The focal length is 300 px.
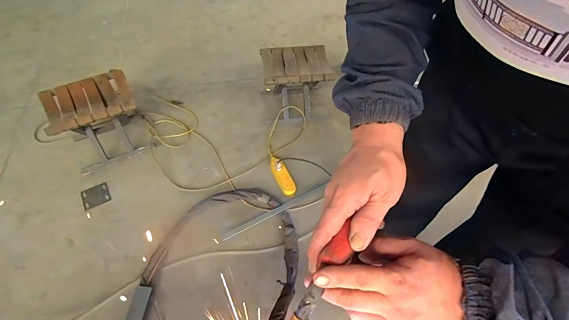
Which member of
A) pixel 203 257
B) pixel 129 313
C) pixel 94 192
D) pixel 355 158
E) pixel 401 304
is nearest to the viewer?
pixel 401 304

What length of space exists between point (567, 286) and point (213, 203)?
1130 mm

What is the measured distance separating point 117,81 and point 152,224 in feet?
2.13

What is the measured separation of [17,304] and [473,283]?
1445 mm

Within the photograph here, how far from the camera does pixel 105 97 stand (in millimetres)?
1310

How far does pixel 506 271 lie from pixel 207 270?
1.02 metres

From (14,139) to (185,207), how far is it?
1.01 meters

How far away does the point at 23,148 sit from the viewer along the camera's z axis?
1479mm

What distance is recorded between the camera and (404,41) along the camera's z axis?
35.6cm

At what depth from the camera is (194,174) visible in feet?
4.43

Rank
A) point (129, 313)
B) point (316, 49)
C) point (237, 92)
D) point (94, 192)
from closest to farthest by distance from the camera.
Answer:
point (129, 313), point (94, 192), point (316, 49), point (237, 92)

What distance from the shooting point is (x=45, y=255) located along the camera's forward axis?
1.11 m

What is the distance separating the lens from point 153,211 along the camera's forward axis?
48.64 inches

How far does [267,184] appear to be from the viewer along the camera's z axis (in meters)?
1.36

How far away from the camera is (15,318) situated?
3.442 feet

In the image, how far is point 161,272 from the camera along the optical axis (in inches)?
42.55

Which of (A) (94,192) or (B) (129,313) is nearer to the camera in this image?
(B) (129,313)

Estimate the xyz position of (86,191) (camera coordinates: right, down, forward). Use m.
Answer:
(-0.846, 0.135, 1.298)

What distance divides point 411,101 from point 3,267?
58.78 inches

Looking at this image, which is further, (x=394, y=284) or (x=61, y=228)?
(x=61, y=228)

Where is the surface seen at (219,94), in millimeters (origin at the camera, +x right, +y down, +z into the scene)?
(-372, -377, 1743)

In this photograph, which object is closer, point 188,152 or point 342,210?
point 342,210

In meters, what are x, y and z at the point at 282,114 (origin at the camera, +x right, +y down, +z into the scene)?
(-0.008, -0.233, 1.558)
